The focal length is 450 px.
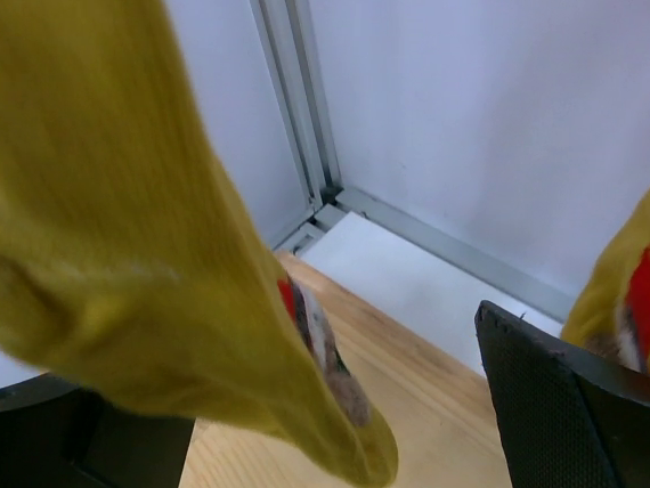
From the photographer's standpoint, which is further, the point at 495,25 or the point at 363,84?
the point at 363,84

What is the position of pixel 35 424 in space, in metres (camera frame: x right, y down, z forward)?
(-0.043, 0.027, 0.066)

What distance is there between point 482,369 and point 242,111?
26.0 centimetres

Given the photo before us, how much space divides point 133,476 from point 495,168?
10.80 inches

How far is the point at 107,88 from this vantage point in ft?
0.184

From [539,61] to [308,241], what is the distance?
0.241 meters

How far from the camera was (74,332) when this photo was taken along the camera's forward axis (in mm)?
64

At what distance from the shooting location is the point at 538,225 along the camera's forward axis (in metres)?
0.299

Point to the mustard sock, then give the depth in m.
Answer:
[115, 211], 0.062 m

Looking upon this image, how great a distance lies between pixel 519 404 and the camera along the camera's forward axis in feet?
0.362

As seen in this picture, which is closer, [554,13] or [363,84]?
[554,13]

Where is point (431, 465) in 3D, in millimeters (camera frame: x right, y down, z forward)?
(60, 125, 246)

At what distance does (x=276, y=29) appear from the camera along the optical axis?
330 millimetres

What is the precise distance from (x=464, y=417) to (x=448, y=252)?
15.0 cm

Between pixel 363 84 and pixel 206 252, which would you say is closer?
pixel 206 252

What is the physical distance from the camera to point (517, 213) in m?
0.308

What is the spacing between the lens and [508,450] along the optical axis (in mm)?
118

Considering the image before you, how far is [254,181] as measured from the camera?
0.400 m
